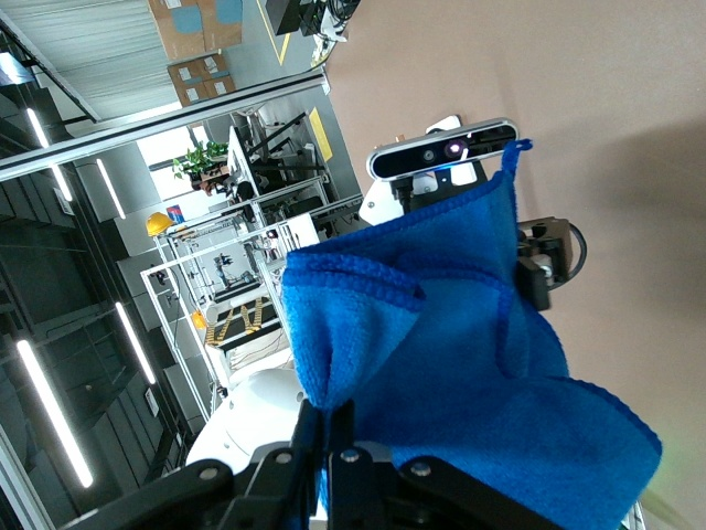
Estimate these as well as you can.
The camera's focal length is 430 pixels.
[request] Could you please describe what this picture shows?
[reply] A black gripper holds a blue cloth in front of a camera device and a plain beige surface, with a workshop-like space with metal frames and bright strip lights in the background.
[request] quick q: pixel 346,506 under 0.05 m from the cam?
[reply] no
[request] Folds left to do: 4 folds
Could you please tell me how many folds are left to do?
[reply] 4 folds
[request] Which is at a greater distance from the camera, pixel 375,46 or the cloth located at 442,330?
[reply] pixel 375,46
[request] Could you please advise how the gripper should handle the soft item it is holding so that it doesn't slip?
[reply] Pinch a thick fold firmly.
